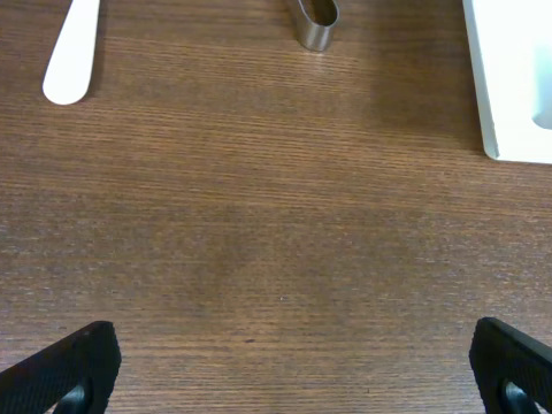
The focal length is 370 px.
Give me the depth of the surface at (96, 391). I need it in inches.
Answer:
About 3.5 in
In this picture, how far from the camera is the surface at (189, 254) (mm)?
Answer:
About 179 mm
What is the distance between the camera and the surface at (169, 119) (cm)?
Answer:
About 20.0 cm
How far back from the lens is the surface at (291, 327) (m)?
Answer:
About 0.170 m
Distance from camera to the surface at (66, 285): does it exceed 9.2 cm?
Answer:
Yes
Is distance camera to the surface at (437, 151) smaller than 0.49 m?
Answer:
Yes
